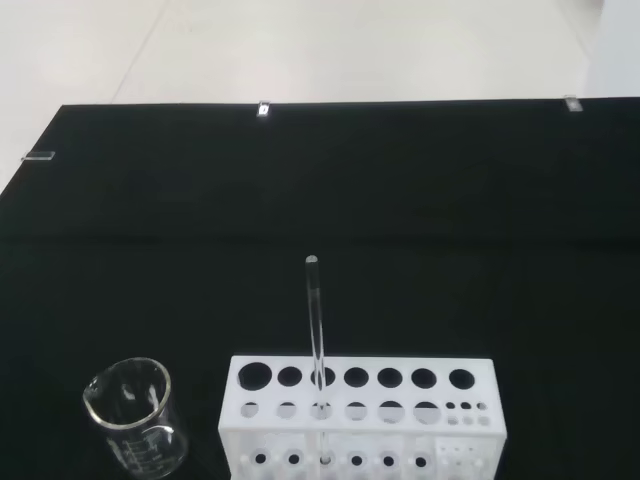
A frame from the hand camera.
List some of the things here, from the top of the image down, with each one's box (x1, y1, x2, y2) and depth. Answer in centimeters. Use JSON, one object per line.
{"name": "clear plastic clip", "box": [21, 151, 55, 161], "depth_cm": 93.6}
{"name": "white test tube rack", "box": [219, 356, 507, 480], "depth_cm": 49.6}
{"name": "glass beaker", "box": [83, 358, 188, 480], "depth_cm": 54.4}

